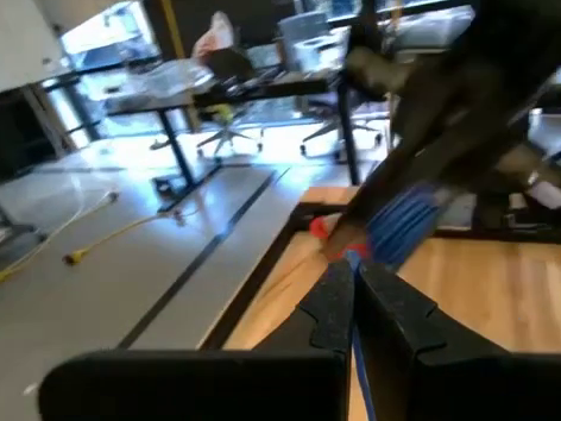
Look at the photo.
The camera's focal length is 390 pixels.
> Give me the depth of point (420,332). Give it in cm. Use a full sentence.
Point (420,332) appears at a camera distance of 6.2 cm.
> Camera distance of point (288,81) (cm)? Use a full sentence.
The distance between the lens and point (288,81) is 201.9 cm.
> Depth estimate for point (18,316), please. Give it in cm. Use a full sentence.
The depth of point (18,316) is 230.1 cm.
